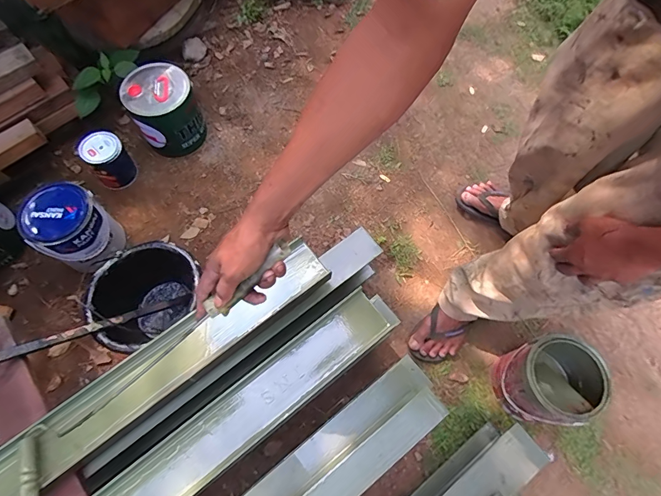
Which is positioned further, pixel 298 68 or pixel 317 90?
pixel 298 68

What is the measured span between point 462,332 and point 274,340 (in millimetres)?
479

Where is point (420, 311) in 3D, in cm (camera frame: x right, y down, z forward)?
(23.5, 16.3, 104.5)

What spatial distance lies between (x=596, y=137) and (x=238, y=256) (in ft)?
1.683

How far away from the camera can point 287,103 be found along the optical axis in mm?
1299

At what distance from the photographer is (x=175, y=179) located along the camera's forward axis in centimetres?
117.0

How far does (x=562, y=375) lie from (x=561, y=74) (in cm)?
68.2

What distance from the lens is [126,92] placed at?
41.20 inches

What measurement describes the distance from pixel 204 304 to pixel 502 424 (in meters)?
0.786

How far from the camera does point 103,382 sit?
70.1 cm

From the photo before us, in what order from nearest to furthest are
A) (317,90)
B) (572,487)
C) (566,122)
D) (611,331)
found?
(317,90) < (566,122) < (572,487) < (611,331)

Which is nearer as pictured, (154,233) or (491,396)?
(491,396)

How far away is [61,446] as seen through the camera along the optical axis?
2.225 feet

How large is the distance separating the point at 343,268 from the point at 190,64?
0.967 metres

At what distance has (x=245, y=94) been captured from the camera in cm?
131.7

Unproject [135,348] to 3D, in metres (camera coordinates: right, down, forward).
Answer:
(-0.415, 0.212, 0.841)

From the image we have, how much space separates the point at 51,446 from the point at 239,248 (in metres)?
0.541

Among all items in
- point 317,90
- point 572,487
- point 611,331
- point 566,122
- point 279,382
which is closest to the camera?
point 317,90

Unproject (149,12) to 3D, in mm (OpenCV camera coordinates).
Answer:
(-553, -722, 1171)

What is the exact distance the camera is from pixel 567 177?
2.113 ft

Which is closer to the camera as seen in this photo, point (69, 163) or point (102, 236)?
point (102, 236)

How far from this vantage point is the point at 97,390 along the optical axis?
0.701 metres

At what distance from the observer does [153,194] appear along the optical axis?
1.151 metres
